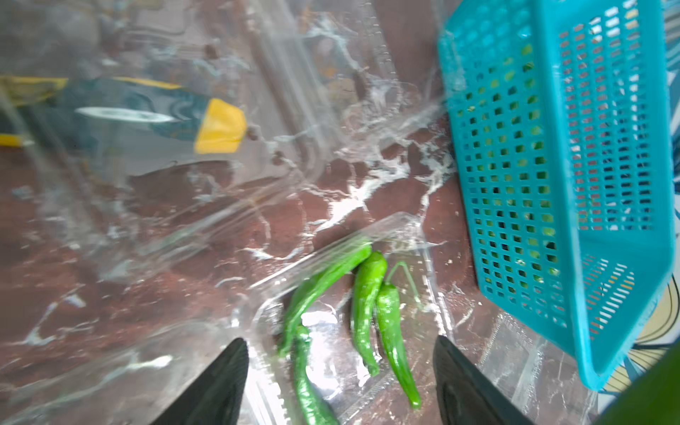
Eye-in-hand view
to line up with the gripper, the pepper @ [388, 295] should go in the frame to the left.
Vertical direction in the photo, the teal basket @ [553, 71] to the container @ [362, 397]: down.
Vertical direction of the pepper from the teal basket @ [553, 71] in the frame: down
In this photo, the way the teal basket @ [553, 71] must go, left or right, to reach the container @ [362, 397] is left.
